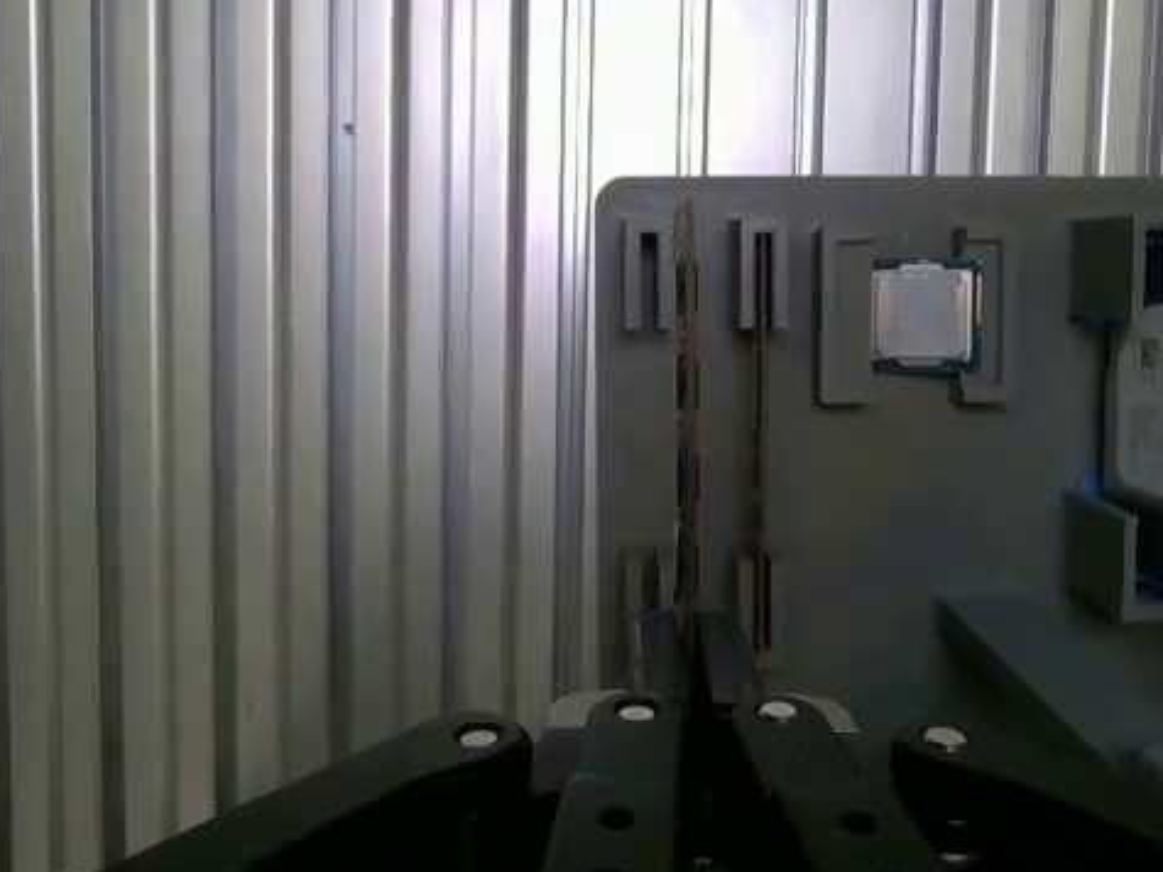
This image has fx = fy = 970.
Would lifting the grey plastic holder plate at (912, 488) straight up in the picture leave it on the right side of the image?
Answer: yes
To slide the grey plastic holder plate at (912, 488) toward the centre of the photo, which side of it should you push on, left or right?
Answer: right
